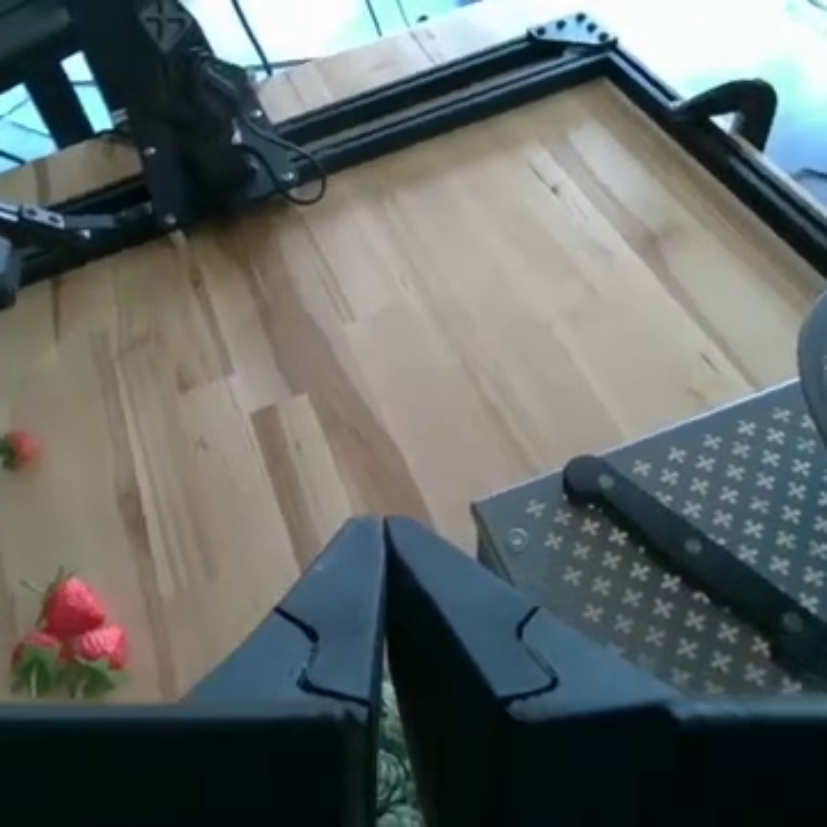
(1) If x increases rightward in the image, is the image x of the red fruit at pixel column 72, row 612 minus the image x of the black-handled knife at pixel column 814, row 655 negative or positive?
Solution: negative
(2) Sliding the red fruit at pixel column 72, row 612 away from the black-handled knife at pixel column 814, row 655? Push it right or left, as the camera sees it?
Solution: left
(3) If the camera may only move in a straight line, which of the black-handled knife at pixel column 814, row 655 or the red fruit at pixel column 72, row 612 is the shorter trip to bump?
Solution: the black-handled knife
